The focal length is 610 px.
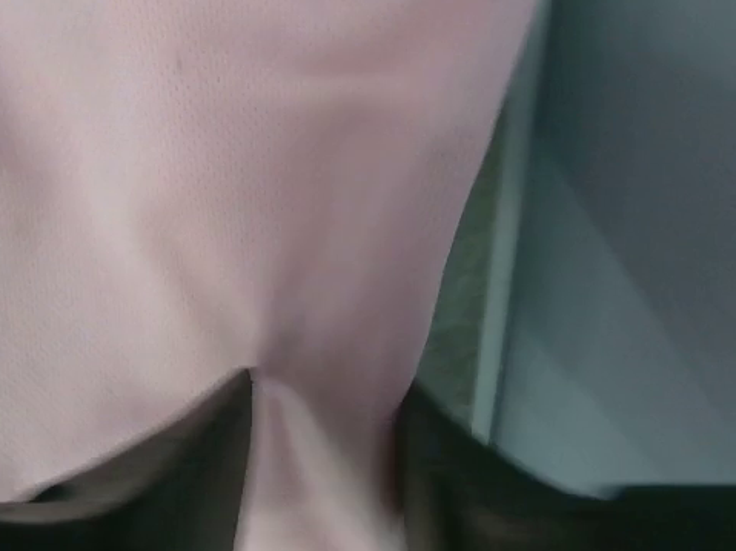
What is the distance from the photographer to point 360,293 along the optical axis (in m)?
0.129

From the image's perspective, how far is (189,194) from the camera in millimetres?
125

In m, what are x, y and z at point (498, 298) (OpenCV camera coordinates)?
(0.041, 0.007, 0.192)

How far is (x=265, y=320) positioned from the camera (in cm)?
13.6

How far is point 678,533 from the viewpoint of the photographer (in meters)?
0.032

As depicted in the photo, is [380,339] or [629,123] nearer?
[380,339]

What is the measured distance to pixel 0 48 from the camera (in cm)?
11.0

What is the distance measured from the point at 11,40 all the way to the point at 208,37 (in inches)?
1.42

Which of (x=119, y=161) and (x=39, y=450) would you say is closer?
(x=119, y=161)

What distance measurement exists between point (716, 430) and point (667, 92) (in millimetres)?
80

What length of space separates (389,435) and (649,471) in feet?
0.261

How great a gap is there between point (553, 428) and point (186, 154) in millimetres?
153

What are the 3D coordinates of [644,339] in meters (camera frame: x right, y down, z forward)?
(0.071, 0.017, 0.157)

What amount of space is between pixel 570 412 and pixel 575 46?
112 millimetres

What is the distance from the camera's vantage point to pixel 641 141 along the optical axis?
0.153 m

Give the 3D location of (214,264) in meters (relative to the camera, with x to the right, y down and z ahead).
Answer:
(-0.034, -0.002, 0.132)

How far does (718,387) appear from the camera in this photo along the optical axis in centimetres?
13.8

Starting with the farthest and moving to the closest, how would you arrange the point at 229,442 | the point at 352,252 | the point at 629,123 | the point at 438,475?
the point at 629,123 > the point at 352,252 > the point at 229,442 > the point at 438,475

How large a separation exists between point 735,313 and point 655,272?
2.5cm

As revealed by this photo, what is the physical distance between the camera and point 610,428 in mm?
181

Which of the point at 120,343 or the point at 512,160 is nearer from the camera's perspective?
the point at 120,343

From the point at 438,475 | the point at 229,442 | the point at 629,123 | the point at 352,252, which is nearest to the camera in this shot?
the point at 438,475

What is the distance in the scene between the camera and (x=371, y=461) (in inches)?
5.41
